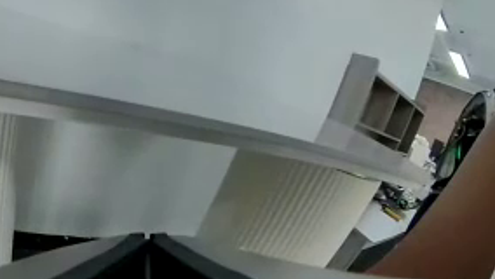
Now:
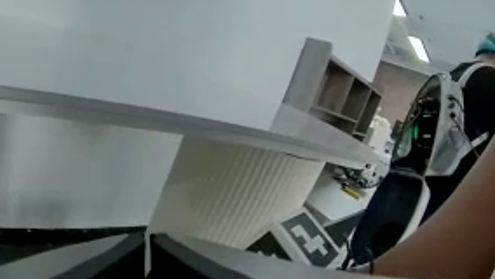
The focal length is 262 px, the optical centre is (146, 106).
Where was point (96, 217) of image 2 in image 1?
[139, 227]
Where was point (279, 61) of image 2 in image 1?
[324, 77]
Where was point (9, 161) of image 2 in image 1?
[53, 168]
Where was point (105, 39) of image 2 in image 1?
[155, 50]
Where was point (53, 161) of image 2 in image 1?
[96, 170]
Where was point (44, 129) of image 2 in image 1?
[90, 138]
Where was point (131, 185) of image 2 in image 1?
[171, 198]
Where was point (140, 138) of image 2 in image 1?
[183, 151]
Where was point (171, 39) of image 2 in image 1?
[220, 52]
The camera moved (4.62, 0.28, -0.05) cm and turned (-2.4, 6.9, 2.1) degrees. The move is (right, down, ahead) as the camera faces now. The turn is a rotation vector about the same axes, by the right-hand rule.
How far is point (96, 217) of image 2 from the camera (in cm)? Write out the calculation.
Match in image 1: (139, 227)
Lens distortion: too large to triangulate
Estimated depth ≈ 94.8 cm
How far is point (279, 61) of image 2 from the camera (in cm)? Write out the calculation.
Match in image 1: (324, 77)
Lens distortion: too large to triangulate
Estimated depth ≈ 103.0 cm
